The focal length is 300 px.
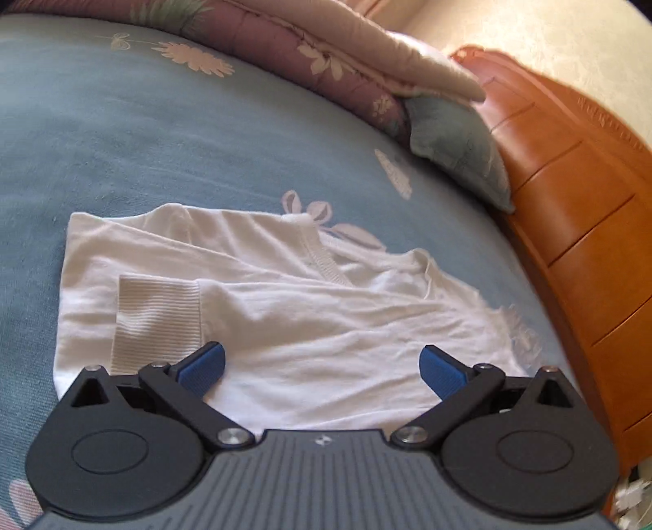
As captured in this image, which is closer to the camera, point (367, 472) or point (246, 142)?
point (367, 472)

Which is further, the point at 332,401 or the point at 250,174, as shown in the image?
the point at 250,174

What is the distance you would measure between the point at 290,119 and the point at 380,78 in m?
0.41

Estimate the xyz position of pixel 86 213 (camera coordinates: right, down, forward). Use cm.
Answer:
(-13.1, -3.5, 12.8)

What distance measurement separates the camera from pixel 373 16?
1.57m

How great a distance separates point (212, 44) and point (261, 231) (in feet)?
1.76

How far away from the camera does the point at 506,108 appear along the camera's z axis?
89.1 cm

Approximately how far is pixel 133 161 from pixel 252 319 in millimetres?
154

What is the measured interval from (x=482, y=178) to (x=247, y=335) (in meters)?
0.80

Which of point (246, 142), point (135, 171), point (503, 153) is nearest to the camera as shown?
point (135, 171)

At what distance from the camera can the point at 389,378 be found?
18.9cm

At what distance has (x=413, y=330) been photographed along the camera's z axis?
0.791 feet

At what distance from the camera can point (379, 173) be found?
45.4 cm

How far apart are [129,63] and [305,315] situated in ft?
1.27

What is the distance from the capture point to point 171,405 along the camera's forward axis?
69 millimetres

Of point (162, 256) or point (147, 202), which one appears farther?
point (147, 202)

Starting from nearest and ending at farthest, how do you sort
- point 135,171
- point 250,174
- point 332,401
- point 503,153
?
point 332,401 < point 135,171 < point 250,174 < point 503,153

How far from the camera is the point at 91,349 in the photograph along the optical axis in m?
0.10

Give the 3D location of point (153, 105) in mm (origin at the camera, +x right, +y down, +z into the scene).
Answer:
(-171, -172, 237)

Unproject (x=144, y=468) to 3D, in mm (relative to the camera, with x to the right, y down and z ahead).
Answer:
(-36, 39, 44)

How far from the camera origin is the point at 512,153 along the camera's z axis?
837mm

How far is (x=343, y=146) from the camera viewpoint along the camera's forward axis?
44.1 centimetres

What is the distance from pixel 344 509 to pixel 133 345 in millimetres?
114
